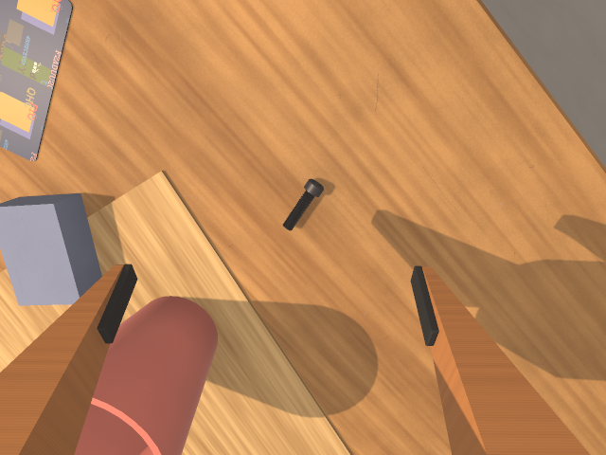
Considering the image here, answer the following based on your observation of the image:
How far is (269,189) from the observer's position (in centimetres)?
22.0

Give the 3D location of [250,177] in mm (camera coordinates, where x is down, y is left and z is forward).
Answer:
(-26, 27, 219)

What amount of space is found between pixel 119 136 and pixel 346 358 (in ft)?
0.575

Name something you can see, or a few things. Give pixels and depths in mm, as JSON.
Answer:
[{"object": "bolt", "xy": [303, 203], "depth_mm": 212}, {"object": "card", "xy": [29, 69], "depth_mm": 214}, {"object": "block", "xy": [48, 248], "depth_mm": 219}, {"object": "cup", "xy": [151, 381], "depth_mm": 173}]

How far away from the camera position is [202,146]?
0.217 m

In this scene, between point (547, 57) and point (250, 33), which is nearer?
point (250, 33)

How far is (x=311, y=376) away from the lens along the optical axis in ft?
0.831

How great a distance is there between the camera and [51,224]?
214 mm

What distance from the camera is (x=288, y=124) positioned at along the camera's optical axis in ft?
0.682

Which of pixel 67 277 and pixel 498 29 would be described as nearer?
pixel 498 29

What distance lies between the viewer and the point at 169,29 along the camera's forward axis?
201 mm

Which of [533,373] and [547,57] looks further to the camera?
[547,57]

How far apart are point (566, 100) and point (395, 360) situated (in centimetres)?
75.6

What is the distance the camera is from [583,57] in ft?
2.020

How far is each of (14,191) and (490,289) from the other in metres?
0.268

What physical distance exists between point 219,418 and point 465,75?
243 millimetres

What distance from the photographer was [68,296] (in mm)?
226

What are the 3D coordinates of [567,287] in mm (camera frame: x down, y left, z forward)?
(31, -136, 217)
